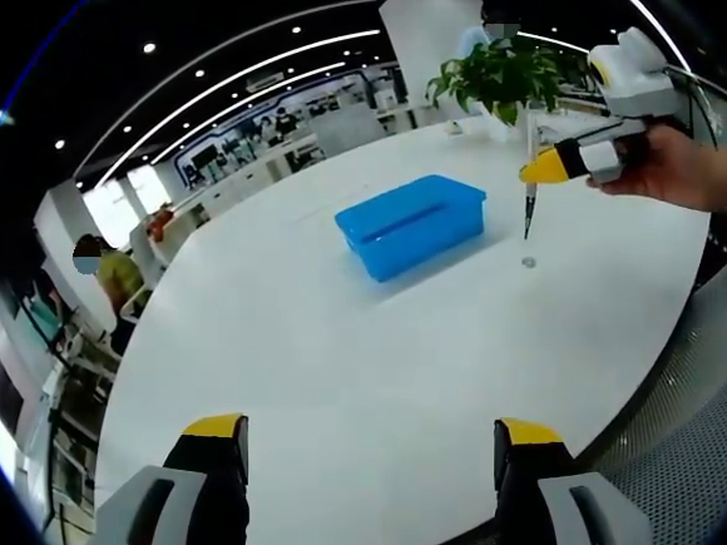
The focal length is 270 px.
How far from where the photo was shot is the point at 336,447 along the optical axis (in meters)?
0.167

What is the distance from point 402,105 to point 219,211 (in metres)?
2.642

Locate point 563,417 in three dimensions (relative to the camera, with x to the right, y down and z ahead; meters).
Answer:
(0.138, 0.098, 0.123)

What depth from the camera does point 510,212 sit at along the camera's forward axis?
13.01 inches

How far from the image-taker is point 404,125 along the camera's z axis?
3.641 meters

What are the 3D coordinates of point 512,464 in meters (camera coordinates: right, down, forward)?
(0.048, 0.062, 0.059)

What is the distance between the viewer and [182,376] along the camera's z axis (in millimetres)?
285

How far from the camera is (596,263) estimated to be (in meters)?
0.208

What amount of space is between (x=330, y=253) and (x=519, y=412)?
0.320m

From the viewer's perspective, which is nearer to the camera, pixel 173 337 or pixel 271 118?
pixel 173 337

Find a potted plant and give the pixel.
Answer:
(509, 79)

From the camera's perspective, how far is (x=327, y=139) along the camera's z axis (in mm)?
1583

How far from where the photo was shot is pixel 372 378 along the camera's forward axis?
207 mm

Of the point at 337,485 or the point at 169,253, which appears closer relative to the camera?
the point at 337,485

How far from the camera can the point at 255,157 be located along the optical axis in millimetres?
4493

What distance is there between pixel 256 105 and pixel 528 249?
5547 millimetres

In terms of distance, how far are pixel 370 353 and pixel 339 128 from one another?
5.641 ft

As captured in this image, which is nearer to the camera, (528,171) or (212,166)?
(528,171)
